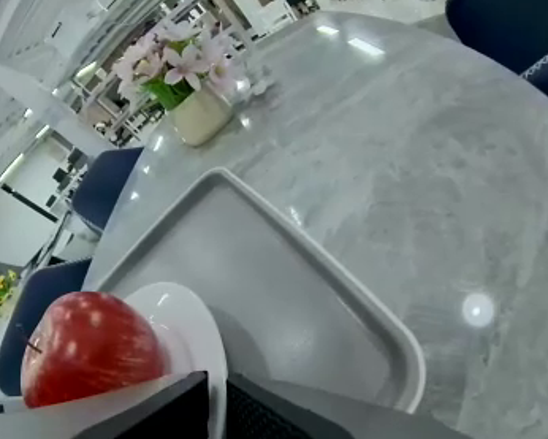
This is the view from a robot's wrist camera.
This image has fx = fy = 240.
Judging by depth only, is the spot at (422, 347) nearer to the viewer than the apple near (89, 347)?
nope
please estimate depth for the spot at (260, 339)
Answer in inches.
5.3 in
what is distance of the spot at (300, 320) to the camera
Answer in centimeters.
13.2 cm
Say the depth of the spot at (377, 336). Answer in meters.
0.107 m
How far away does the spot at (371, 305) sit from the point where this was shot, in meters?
0.104 m
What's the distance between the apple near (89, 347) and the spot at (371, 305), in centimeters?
13.8 cm
